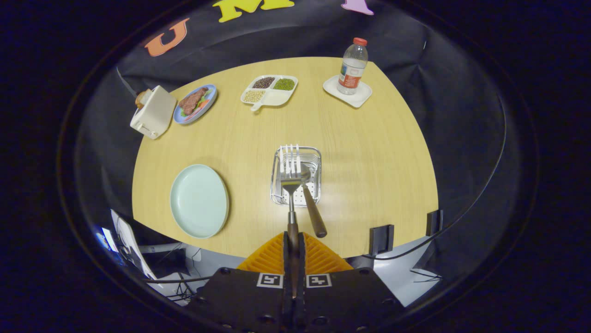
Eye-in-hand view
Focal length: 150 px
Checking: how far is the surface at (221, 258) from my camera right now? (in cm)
The depth of the surface at (221, 258) is 95.6 cm.
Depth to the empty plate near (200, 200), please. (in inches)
The empty plate near (200, 200) appears at a camera distance of 12.4 in.
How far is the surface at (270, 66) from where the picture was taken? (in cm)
The surface at (270, 66) lies at roughly 46.8 cm from the camera.
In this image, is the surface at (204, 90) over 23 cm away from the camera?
Yes
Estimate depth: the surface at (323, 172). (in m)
From the lens, the surface at (323, 172) is about 0.327 m away.
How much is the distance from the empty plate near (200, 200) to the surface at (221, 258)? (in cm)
The empty plate near (200, 200) and the surface at (221, 258) are 114.1 cm apart.
